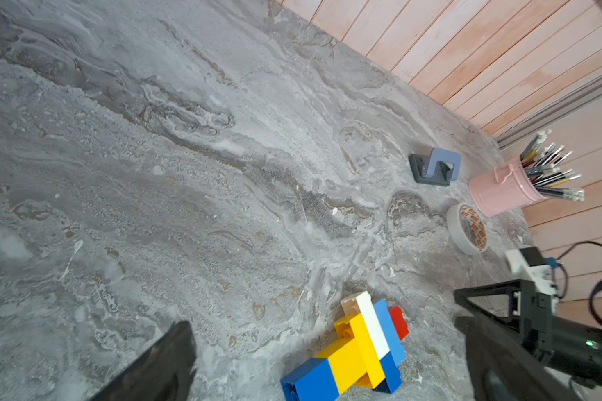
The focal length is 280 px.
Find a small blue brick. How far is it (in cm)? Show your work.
Position in the image: (309, 384)
Edges: (284, 396), (334, 379)
Apparent size = sqrt((334 - 284)**2 + (396 - 379)**2) = 53 px
True size ~ 4.8 cm
Depth = focal length * true size / apparent size = 280 * 4.8 / 53 = 25.4 cm
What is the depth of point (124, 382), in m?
0.07
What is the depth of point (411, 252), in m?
0.43
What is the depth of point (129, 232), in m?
0.25
